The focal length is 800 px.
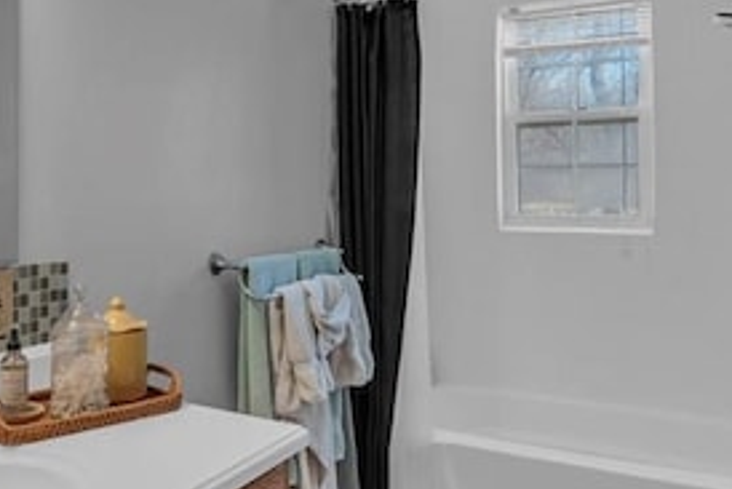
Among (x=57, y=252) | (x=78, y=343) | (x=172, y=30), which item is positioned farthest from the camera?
(x=172, y=30)

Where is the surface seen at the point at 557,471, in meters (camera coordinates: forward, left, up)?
(2.70, -0.55, -0.69)

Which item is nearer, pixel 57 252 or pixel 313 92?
pixel 57 252

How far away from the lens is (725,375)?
3288 mm

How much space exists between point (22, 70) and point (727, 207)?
2645 mm

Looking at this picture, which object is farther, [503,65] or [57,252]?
[503,65]

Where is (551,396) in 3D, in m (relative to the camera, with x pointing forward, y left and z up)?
(3.48, -0.70, -0.60)

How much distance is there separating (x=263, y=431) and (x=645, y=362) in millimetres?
2383

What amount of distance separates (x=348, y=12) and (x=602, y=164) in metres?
1.26

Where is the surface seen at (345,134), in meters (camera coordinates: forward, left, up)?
(2.81, 0.08, 0.38)

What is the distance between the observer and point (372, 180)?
278cm

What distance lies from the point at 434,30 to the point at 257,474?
2.66 metres

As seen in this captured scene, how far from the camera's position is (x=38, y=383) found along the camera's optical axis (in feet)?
4.58

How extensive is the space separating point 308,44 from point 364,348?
1.00 m

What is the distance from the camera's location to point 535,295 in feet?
11.5

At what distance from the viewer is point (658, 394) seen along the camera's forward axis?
3.36 m

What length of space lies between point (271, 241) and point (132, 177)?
0.69m

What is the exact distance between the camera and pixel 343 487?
2.75 m

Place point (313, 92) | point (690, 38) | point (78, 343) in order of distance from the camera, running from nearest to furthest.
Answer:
point (78, 343), point (313, 92), point (690, 38)

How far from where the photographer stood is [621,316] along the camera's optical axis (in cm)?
340

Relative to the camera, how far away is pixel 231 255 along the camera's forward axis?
220 centimetres

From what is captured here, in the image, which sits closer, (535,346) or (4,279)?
(4,279)

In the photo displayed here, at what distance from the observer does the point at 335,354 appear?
240 centimetres
